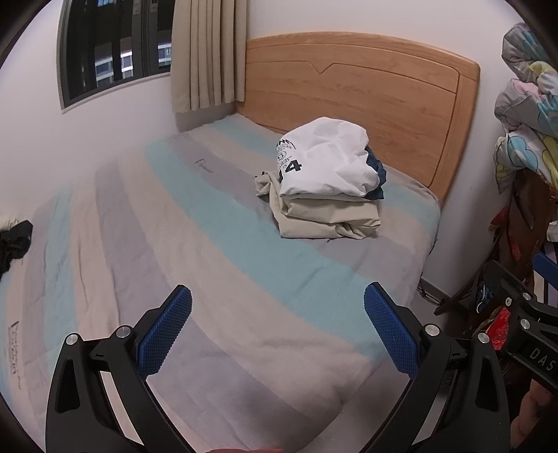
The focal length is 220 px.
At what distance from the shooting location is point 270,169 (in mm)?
780

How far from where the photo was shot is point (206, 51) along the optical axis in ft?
2.612

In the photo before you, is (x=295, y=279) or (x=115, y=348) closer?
(x=115, y=348)

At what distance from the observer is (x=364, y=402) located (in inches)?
23.70

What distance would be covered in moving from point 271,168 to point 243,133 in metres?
0.414

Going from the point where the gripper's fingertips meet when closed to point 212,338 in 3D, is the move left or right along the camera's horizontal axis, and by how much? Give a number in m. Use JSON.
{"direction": "left", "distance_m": 0.108}

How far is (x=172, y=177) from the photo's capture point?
0.704 metres

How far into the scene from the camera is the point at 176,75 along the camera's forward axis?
791 millimetres

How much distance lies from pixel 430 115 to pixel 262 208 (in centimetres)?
67.8

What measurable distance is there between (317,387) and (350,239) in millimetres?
335

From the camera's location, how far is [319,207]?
47.0 centimetres

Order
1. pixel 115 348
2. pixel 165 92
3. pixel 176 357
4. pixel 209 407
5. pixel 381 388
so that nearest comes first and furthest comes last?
pixel 115 348 → pixel 209 407 → pixel 176 357 → pixel 381 388 → pixel 165 92

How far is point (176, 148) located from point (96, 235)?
58.3 cm

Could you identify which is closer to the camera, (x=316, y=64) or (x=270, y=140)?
(x=316, y=64)

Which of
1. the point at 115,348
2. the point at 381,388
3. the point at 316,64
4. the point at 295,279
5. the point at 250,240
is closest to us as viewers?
the point at 115,348

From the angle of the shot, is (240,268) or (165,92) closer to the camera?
(240,268)

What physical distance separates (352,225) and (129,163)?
96.5 cm

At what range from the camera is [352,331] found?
333 millimetres

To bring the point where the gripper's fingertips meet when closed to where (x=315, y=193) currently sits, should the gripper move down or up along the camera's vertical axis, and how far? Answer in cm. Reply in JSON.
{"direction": "up", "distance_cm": 11.1}

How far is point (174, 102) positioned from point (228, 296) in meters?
1.036

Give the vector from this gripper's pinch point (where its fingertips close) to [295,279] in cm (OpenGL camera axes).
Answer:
(3.9, -6.1, -28.4)

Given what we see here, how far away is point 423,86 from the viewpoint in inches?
19.41

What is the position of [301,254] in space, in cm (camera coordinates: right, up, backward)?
(5.5, -5.2, -46.0)

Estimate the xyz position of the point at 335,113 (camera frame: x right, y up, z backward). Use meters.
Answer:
(0.257, 0.505, -0.812)

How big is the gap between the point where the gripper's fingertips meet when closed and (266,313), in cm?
25.8

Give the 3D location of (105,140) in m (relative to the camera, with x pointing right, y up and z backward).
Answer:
(-0.873, 0.459, -0.770)

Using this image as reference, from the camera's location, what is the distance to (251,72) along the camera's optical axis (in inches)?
39.02
